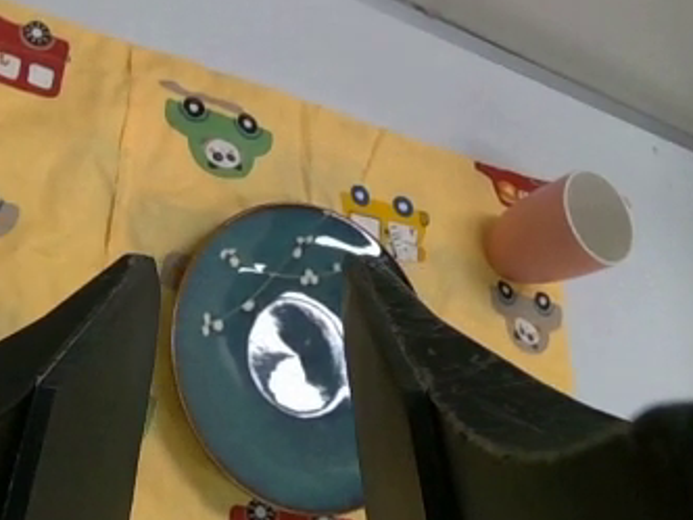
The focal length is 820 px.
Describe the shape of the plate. Round
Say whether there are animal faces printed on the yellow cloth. Yes, the yellow cloth has animal faces printed on it.
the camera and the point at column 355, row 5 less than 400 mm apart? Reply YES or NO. NO
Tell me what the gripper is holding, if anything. The gripper doesn't appear to be holding anything; its jaws are open over the plate.
